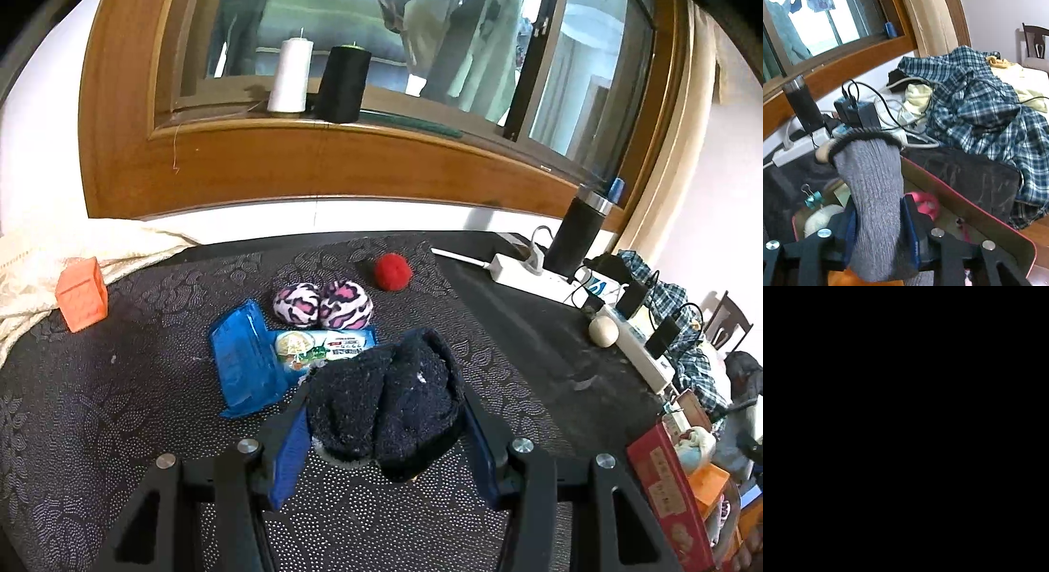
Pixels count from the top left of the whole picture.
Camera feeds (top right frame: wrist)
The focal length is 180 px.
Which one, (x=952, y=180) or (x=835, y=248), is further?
(x=952, y=180)

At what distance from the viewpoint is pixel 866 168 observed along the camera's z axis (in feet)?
0.33

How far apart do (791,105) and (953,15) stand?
6.505 feet

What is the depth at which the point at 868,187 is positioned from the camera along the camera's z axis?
0.10 m

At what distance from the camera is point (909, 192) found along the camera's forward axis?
0.25m

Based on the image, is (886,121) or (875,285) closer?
(875,285)

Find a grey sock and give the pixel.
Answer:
[872, 177]

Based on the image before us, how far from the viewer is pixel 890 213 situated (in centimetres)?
9.7

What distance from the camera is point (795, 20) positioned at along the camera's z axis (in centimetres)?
55.6

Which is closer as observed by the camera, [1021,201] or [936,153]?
[1021,201]

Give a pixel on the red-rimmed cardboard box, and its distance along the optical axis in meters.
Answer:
(968, 211), 0.169 meters

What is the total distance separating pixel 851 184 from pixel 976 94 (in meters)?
0.40

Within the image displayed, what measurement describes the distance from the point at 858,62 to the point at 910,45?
0.44 metres

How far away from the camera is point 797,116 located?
1.374 feet

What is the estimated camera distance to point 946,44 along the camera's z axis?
3.269ft

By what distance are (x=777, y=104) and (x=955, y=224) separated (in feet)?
2.10

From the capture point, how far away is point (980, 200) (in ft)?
0.71

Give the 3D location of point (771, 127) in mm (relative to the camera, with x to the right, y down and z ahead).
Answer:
(-474, -66, 487)

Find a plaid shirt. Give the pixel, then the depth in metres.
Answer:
(997, 109), 0.307 metres

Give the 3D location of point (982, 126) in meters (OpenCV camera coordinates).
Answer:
(0.157, -0.035, 0.332)
